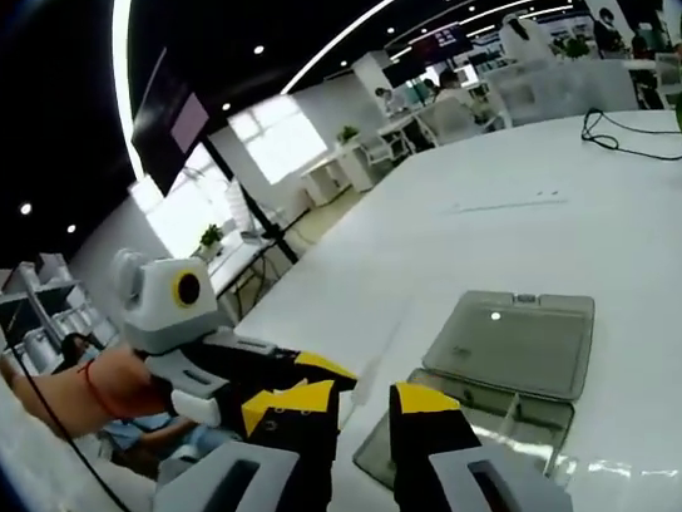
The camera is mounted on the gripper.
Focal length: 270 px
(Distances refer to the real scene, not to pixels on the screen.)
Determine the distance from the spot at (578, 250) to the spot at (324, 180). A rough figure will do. ~4.82 metres
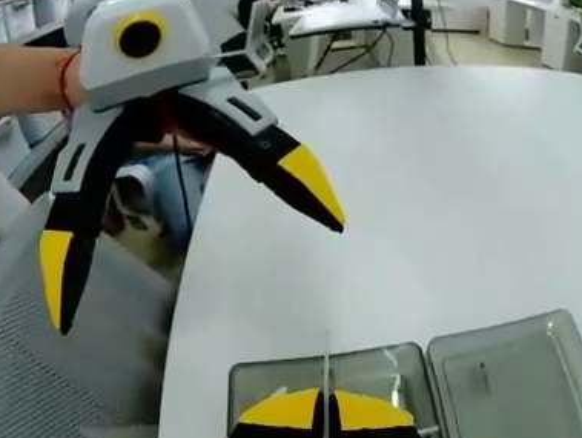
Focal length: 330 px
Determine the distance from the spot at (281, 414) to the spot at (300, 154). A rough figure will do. ~0.13 metres
